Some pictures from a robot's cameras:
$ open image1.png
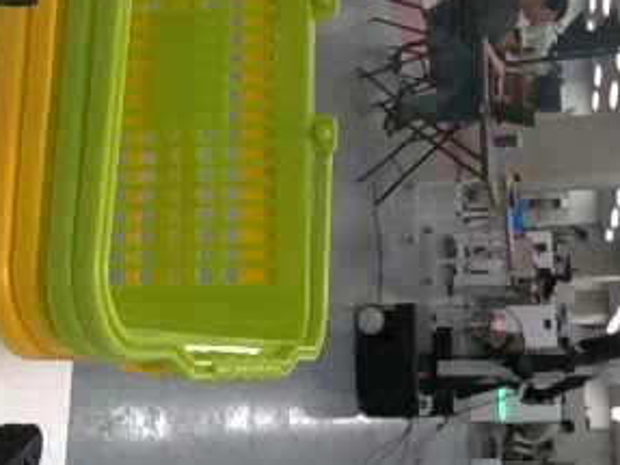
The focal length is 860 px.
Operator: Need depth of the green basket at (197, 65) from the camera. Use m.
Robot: approximately 0.53 metres
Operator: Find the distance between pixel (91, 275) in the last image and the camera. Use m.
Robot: approximately 0.26 metres
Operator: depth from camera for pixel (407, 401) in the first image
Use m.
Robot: approximately 4.40 metres
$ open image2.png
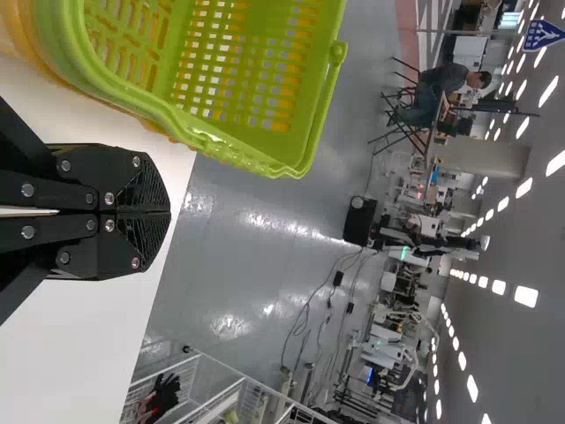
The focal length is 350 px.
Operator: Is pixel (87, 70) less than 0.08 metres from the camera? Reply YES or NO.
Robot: NO
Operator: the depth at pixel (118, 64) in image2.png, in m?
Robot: approximately 0.35 metres
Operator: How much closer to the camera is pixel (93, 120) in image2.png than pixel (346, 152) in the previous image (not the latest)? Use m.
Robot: 4.22 metres
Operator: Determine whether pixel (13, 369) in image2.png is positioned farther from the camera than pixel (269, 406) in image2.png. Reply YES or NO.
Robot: NO
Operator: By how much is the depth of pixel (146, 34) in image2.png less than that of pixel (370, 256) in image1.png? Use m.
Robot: 4.60 metres
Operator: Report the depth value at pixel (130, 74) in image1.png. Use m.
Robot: approximately 0.53 metres
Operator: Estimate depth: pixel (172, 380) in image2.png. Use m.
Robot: approximately 1.58 metres
